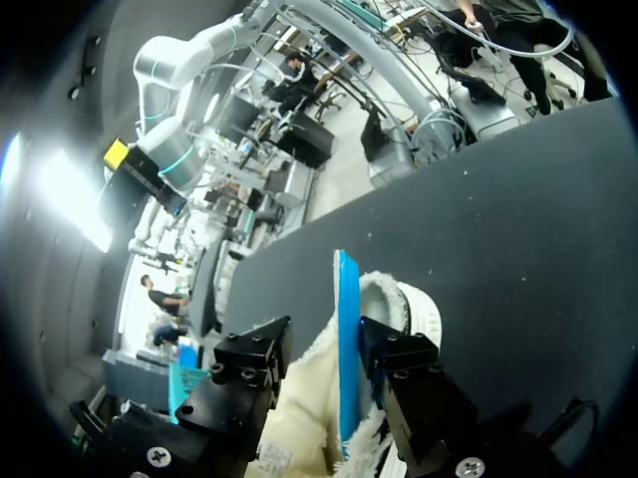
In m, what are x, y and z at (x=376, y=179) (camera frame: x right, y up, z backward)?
(0.245, 0.314, -0.958)

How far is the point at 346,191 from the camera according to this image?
160.3 centimetres

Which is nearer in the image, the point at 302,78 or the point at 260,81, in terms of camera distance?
the point at 302,78

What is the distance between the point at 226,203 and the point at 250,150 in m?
1.616

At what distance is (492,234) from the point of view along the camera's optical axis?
128mm

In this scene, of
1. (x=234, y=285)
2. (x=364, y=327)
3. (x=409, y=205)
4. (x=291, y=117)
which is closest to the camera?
(x=364, y=327)

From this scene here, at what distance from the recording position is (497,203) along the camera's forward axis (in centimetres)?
12.9

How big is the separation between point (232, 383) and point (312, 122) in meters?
2.387

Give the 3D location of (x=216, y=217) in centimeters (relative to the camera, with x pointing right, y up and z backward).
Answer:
(-194.9, 49.8, -342.8)

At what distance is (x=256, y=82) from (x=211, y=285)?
4782 millimetres

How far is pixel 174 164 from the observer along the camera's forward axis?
34.1 cm

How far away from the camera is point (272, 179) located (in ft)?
6.289

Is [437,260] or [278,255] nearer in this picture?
[437,260]

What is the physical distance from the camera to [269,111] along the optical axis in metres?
3.575

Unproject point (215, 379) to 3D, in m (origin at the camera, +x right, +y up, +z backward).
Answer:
(-0.042, -0.052, -0.061)

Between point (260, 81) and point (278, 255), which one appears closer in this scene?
point (278, 255)

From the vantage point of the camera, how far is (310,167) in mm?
2147

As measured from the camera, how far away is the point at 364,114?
1.871m

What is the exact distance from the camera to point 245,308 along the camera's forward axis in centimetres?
45.9

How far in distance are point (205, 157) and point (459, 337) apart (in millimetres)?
1972

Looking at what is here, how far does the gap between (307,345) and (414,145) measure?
0.862 m

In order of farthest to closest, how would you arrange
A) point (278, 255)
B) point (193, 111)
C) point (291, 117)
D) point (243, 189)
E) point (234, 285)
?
1. point (193, 111)
2. point (243, 189)
3. point (291, 117)
4. point (234, 285)
5. point (278, 255)

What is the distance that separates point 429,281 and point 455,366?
0.252ft
